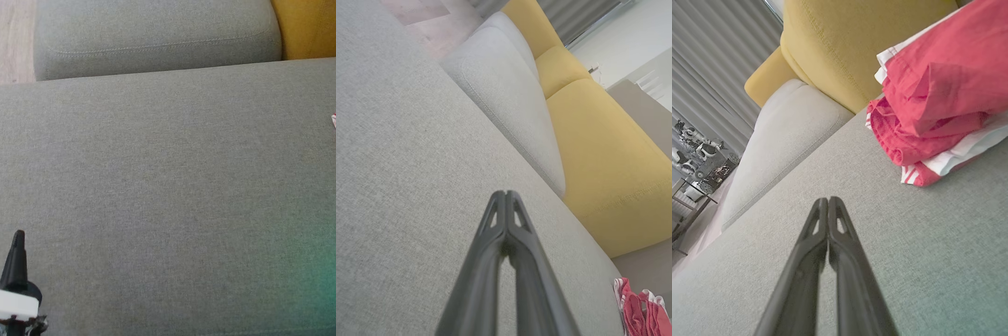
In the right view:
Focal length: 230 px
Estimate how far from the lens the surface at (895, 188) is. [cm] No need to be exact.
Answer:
23 centimeters.
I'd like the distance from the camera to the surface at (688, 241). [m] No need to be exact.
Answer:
2.18 meters.
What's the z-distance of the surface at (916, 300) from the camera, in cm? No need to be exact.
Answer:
15 centimeters.
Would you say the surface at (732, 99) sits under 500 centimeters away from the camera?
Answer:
Yes.
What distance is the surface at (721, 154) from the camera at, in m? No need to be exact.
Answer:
3.27 meters.
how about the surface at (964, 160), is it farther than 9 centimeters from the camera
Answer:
Yes.
